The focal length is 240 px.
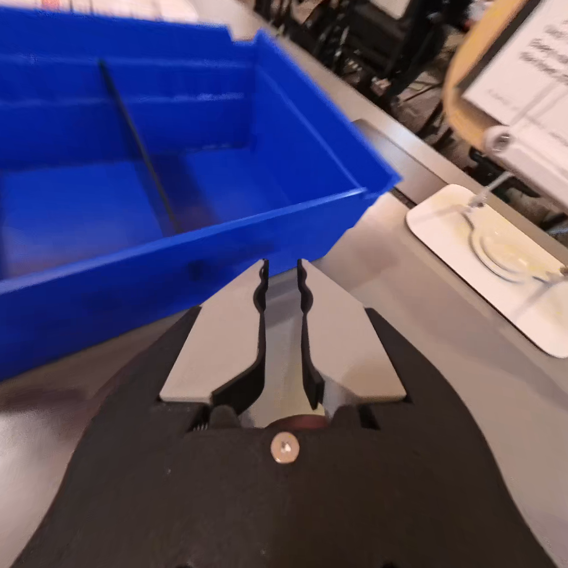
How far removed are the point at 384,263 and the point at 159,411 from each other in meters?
0.253

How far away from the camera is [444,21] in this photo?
1433mm

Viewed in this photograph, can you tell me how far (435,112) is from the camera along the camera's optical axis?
75.30 inches

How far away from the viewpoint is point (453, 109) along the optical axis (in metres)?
0.200

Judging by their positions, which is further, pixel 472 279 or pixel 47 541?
pixel 472 279

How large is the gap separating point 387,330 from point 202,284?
0.379 feet

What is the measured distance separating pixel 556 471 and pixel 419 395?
0.842ft

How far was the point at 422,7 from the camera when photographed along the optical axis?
1.272m

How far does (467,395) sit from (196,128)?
0.373 meters

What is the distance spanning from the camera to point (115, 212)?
21.6 cm

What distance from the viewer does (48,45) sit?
0.565ft

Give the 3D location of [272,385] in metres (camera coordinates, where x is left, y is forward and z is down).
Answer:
(0.009, 0.179, 0.076)

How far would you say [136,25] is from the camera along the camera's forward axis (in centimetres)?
18.5

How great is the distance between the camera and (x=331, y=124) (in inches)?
7.53

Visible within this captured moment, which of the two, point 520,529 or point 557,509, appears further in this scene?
point 557,509

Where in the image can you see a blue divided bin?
(172, 258)

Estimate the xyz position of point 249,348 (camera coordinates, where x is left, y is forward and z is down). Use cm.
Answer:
(1.1, 7.7, 2.1)

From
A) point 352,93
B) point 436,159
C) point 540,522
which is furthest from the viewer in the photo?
point 352,93
